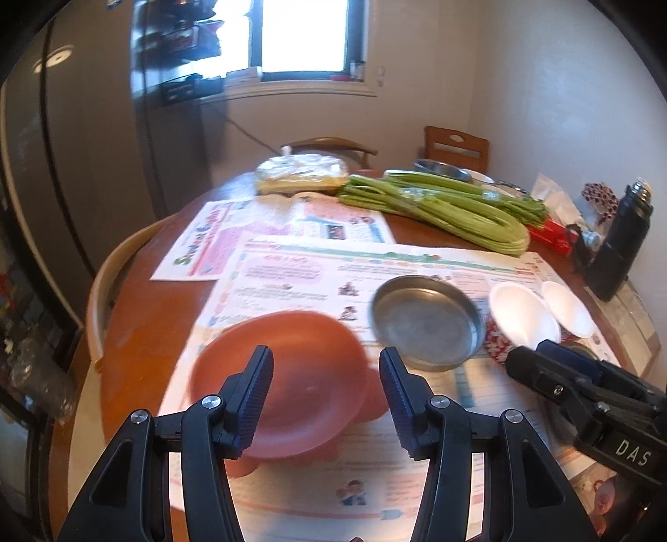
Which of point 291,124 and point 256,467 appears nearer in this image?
point 256,467

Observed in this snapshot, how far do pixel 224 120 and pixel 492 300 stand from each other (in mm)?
1399

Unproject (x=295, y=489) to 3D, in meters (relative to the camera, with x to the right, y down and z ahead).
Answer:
(-0.026, 0.157, 0.151)

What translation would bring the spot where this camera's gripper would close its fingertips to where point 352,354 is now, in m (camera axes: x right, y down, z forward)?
(0.020, 0.025, 0.085)

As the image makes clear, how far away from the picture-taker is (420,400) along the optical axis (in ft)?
0.258

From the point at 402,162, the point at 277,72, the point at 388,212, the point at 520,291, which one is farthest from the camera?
the point at 402,162

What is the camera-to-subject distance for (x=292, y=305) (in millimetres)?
297

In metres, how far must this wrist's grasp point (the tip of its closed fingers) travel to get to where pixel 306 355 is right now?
0.105

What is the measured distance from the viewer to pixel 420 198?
1.445 feet

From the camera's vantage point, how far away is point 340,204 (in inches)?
19.95

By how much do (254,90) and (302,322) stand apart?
1.309 m

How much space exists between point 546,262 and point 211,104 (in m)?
1.499

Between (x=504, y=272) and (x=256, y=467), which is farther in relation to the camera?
(x=504, y=272)

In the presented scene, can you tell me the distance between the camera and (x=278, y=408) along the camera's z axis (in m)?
0.194

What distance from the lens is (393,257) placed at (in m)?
0.375

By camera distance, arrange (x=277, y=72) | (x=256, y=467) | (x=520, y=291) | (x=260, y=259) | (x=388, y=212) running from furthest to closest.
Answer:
(x=277, y=72) → (x=388, y=212) → (x=260, y=259) → (x=520, y=291) → (x=256, y=467)

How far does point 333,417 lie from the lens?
0.179 meters

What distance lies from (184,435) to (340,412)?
5.67 inches

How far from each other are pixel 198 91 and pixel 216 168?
2.069 feet

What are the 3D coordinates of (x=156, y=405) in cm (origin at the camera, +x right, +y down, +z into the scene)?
(-16.7, 11.6, 18.8)

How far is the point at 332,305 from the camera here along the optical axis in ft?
0.986

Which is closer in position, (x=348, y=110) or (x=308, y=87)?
(x=308, y=87)

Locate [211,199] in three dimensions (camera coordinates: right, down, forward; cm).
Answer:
(-27.1, -19.8, 52.7)

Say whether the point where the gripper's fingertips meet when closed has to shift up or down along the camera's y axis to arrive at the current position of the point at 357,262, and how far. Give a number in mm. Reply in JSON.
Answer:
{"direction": "up", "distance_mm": 68}

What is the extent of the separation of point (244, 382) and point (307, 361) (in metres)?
0.141

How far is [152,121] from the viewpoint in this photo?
0.572 meters

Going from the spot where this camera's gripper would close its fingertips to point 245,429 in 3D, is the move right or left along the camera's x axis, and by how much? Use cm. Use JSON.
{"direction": "left", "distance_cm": 2.8}
